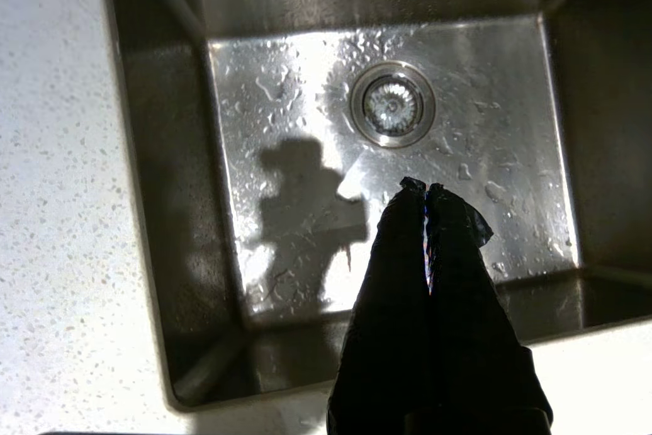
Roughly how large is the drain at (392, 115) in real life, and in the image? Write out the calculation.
Actual size ≈ 11.3 cm
Edge pixels: (392, 62), (392, 146)
Size in the image = 146 - 62 = 84 px
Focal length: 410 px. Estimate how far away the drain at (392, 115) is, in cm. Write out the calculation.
Distance = focal length · actual size / size in the image = 410 · 11.3 / 84 = 55.2 cm
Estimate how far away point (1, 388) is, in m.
0.293
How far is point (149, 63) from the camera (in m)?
0.360
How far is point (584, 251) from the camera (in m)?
0.561
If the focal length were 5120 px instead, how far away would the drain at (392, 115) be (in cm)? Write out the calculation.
Distance = focal length · actual size / size in the image = 5120 · 11.3 / 84 = 688.8 cm
